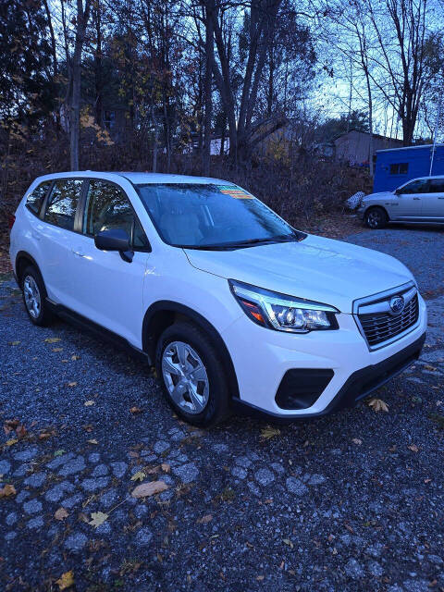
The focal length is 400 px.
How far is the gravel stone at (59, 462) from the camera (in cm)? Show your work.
Edges: (48, 468), (72, 453)
Physical size ≈ 18.3 cm
Apparent size = √((72 − 48)² + (468 − 453)²) = 28 px
Distance from the camera = focal length × physical size / apparent size = 400 × 18.3 / 28 = 261.4 cm
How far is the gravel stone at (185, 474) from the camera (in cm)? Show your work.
Edges: (175, 476), (197, 468)
Physical size ≈ 14.4 cm
Apparent size = √((197 − 175)² + (476 − 468)²) = 23 px
Distance from the camera = focal length × physical size / apparent size = 400 × 14.4 / 23 = 250.4 cm
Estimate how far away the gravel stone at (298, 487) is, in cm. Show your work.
Edges: (286, 480), (307, 492)
Physical size ≈ 14.3 cm
Apparent size = √((307 − 286)² + (492 − 480)²) = 24 px
Distance from the camera = focal length × physical size / apparent size = 400 × 14.3 / 24 = 238.3 cm
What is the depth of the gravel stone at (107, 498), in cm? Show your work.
Edges: (100, 504), (117, 492)
Physical size ≈ 11.8 cm
Apparent size = √((117 − 100)² + (504 − 492)²) = 21 px
Distance from the camera = focal length × physical size / apparent size = 400 × 11.8 / 21 = 224.8 cm
